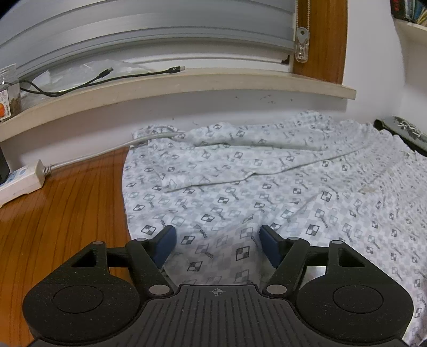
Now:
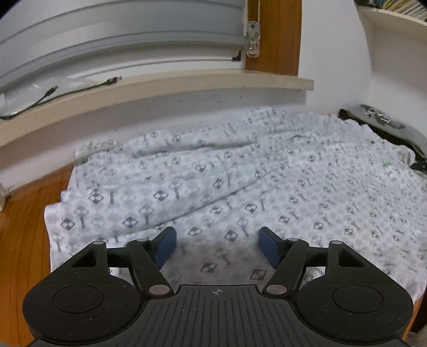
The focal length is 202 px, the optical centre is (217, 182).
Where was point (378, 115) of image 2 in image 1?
[410, 128]
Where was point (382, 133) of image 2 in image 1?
[412, 145]
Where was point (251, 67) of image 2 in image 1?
[299, 71]
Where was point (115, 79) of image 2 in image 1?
[178, 68]
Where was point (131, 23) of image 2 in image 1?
[189, 16]
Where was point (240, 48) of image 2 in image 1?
[289, 53]
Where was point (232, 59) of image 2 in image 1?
[281, 62]
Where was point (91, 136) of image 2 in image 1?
[147, 122]
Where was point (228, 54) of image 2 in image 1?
[277, 57]
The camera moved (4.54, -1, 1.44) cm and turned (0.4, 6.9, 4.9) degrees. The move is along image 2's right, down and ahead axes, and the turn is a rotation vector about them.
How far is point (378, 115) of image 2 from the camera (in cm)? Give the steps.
Same point in image 1: (410, 128)
Lens distortion: too large to triangulate
Depth ~ 51.0 cm
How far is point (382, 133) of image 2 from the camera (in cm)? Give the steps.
Same point in image 1: (412, 145)
Lens distortion: too large to triangulate
Depth ~ 45.9 cm
